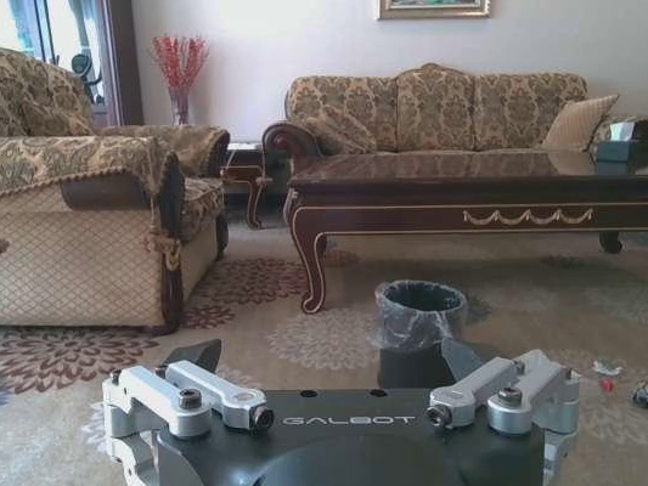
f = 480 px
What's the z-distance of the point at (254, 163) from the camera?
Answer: 9.6 feet
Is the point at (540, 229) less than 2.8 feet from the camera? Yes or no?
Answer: no
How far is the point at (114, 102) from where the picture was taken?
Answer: 10.5 feet
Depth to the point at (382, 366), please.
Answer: 4.3 feet
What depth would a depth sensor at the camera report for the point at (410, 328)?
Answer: 4.0 feet
